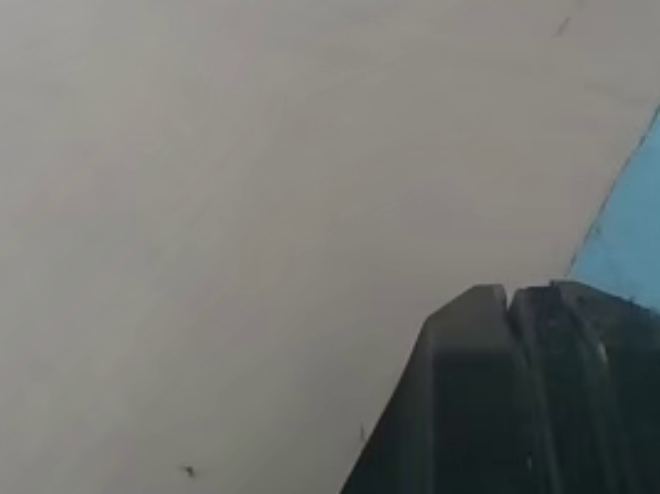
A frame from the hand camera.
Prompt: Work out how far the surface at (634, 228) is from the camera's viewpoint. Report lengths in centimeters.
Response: About 10.7 cm.

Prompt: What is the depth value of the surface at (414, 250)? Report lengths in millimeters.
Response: Looks like 111 mm.

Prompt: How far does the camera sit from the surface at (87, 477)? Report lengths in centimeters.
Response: Depth: 10.4 cm.

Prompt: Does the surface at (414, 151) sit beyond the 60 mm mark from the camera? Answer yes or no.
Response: Yes

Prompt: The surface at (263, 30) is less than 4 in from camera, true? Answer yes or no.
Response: No

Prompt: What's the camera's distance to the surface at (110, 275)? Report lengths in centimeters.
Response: It's roughly 11.5 cm from the lens.

